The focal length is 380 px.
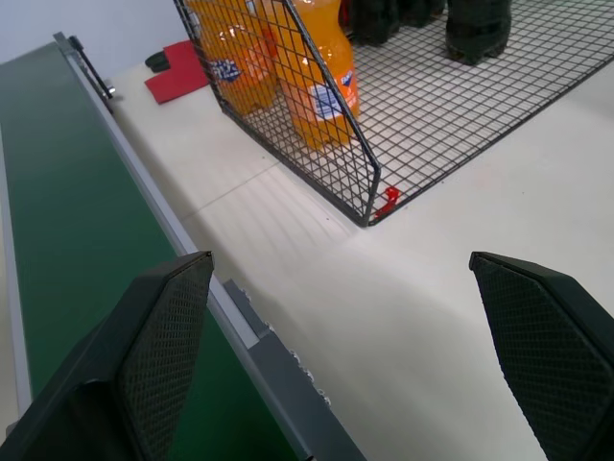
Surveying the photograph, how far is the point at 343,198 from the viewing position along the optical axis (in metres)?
0.295

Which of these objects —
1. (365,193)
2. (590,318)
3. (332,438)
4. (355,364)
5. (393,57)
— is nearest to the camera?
(590,318)

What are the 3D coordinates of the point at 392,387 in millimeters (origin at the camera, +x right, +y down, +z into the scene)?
(44, 80, 195)

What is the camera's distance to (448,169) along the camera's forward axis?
29.0 cm

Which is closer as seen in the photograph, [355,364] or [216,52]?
[355,364]

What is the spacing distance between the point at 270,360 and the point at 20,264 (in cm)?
15.6

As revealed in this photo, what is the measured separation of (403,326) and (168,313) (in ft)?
0.555

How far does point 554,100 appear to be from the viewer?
0.317m

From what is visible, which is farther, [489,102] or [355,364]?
[489,102]

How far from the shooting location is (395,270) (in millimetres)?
242

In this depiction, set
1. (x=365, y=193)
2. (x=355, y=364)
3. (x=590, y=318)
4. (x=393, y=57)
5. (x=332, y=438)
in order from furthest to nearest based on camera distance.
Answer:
(x=393, y=57) → (x=365, y=193) → (x=355, y=364) → (x=332, y=438) → (x=590, y=318)

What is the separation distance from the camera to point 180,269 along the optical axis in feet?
0.275

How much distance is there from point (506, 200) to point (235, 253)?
195 millimetres

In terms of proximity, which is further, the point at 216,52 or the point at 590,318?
the point at 216,52

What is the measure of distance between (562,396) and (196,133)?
0.405 metres

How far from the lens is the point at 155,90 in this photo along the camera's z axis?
1.645 feet

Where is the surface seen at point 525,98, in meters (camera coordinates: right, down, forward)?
(0.190, -0.117, 0.328)

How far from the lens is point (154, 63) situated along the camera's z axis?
1.809ft

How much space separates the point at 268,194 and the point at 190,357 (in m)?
0.243

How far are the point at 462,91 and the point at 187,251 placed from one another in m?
0.299

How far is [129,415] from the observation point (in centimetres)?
5.9

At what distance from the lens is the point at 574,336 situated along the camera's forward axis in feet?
0.209

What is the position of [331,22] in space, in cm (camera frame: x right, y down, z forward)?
(1.7, -15.0, 26.9)
